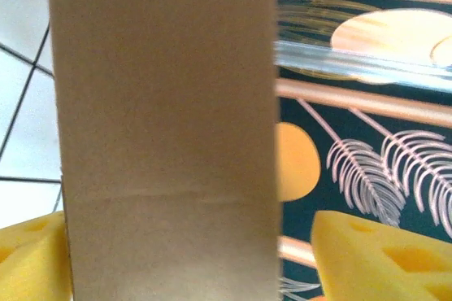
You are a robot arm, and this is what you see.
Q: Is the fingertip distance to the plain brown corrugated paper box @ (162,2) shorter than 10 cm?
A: yes
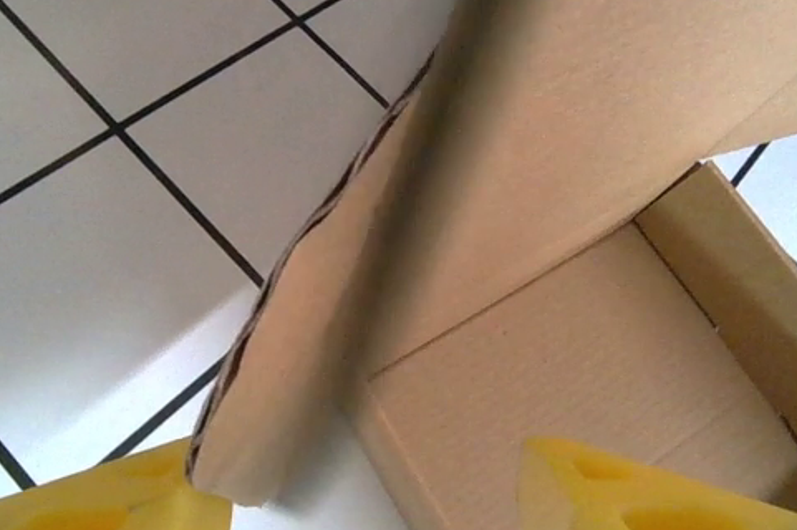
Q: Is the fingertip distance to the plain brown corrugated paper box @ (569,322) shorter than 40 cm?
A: yes
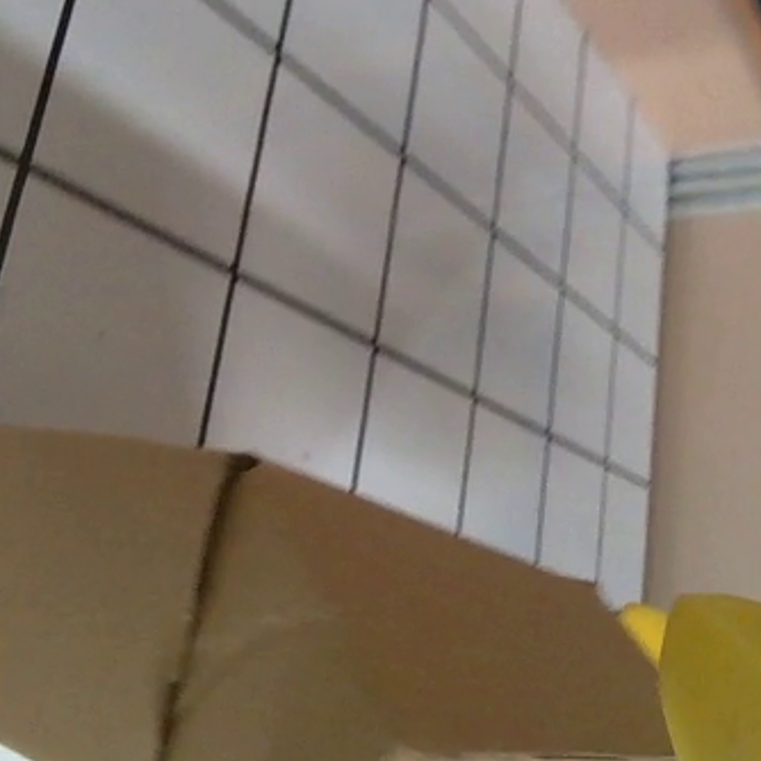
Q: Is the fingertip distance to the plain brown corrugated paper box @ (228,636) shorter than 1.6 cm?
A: no
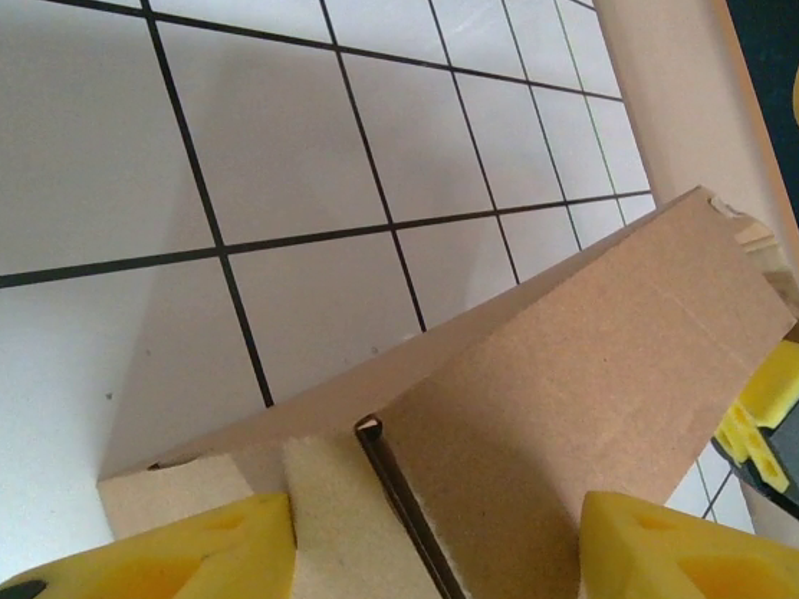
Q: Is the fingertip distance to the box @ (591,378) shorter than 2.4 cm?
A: no
